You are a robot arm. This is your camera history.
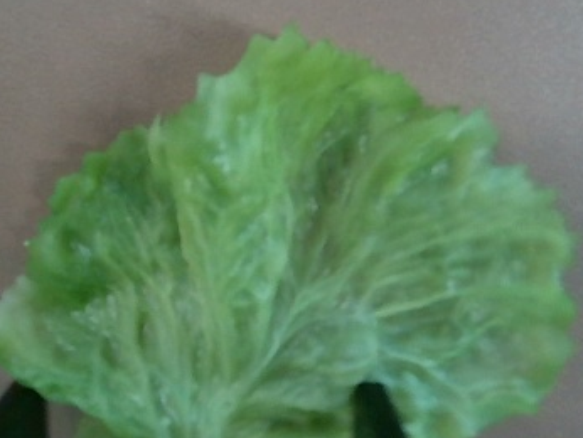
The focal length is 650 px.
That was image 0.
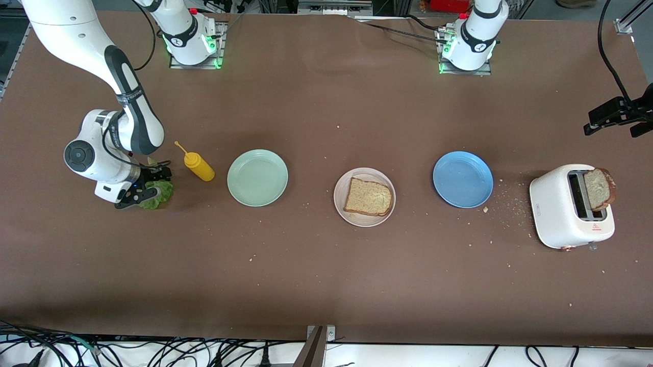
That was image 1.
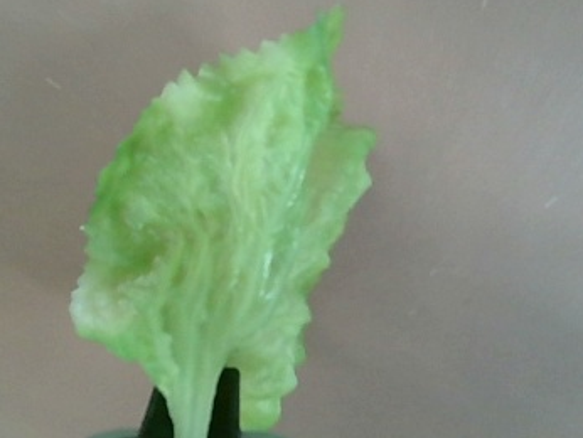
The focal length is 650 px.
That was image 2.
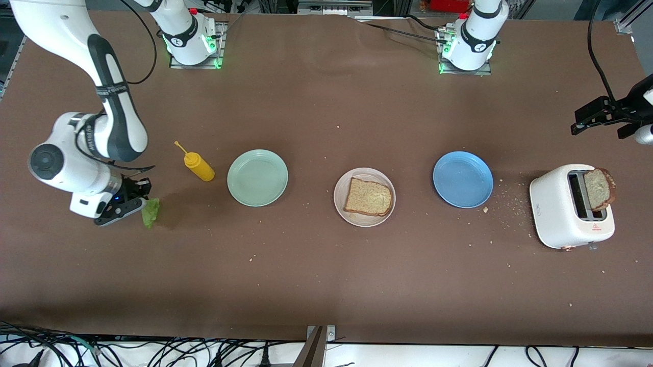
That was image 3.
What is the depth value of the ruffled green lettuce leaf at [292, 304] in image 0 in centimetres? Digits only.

13.6

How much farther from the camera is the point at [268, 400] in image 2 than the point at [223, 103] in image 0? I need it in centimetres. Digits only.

6.0

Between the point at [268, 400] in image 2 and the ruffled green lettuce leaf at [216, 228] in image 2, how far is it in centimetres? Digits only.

5.3

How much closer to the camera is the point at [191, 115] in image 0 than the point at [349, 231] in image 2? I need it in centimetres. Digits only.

12.8

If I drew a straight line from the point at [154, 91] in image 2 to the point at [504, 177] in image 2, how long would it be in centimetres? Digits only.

13.4

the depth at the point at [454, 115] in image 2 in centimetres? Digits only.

24.1

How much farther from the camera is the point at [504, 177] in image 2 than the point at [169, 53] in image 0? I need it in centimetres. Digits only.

11.5

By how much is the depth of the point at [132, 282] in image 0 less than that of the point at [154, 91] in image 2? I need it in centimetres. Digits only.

10.0

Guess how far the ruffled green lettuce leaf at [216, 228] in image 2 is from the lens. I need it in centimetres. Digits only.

16.3

